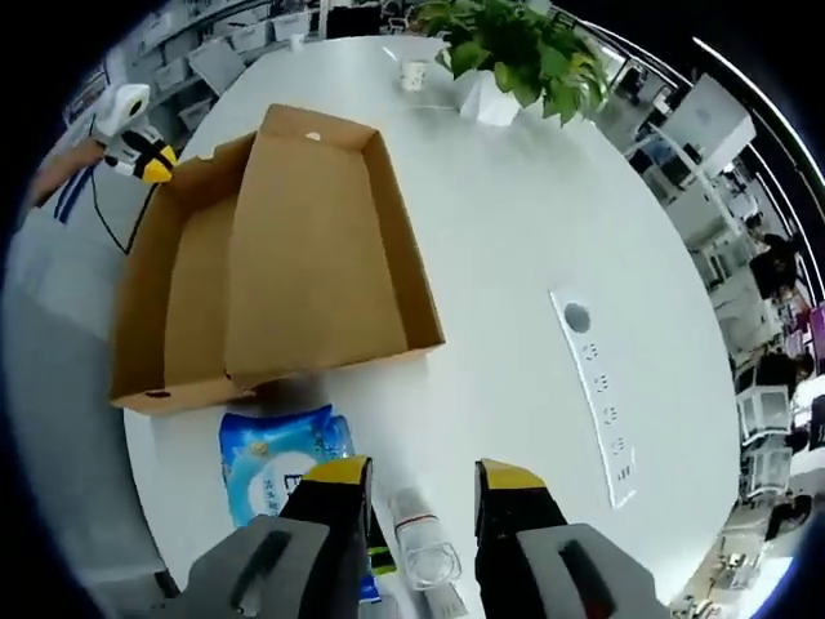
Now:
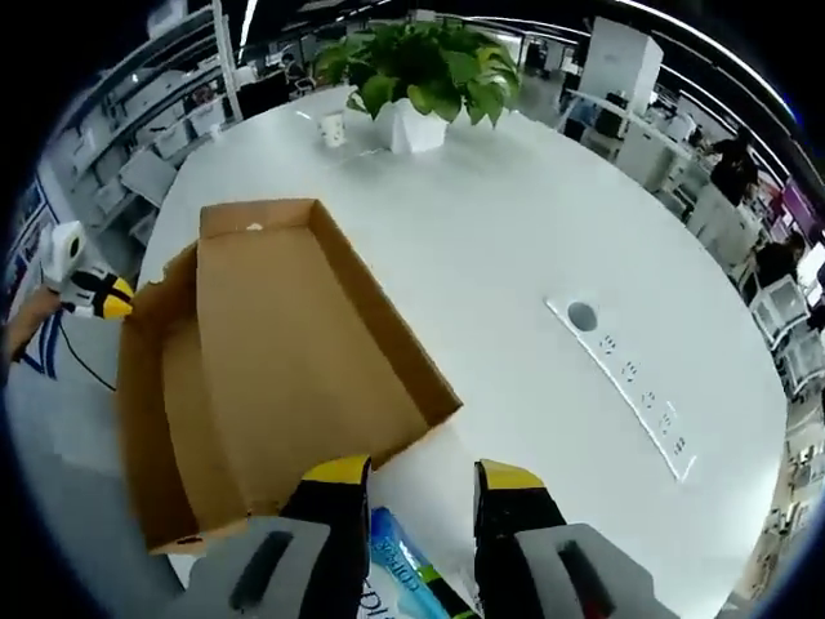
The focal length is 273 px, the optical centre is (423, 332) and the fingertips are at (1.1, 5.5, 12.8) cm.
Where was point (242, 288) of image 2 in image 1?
[287, 183]
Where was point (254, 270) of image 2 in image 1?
[302, 172]
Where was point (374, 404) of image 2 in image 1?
[367, 318]
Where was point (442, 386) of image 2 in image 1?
[433, 320]
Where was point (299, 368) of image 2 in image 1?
[315, 265]
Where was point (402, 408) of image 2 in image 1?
[391, 326]
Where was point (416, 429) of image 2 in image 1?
[397, 347]
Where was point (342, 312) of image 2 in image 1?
[368, 234]
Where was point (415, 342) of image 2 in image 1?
[423, 278]
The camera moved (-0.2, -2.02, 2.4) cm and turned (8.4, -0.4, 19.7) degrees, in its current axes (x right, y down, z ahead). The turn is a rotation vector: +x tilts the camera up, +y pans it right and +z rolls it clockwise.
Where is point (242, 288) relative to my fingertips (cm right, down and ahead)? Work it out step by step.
Same point in image 1: (287, 183)
Lens distortion: too large to triangulate
Depth by eye ≈ 21.2 cm
Right of the camera ≈ -16.8 cm
Down from the camera ≈ -4.1 cm
Offset = (right, down, depth) − fingertips = (-16.8, -4.1, 21.2) − (1.1, 5.5, 12.8) = (-17.9, -9.6, 8.4) cm
Is that point where the fingertips would close? no
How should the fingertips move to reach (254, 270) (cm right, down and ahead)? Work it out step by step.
Same point in image 1: (302, 172)
Lens distortion: too large to triangulate
Depth by eye ≈ 23.2 cm
Right of the camera ≈ -17.0 cm
Down from the camera ≈ -6.2 cm
Offset = (right, down, depth) − fingertips = (-17.0, -6.2, 23.2) − (1.1, 5.5, 12.8) = (-18.1, -11.7, 10.4) cm
Is that point where the fingertips would close? no
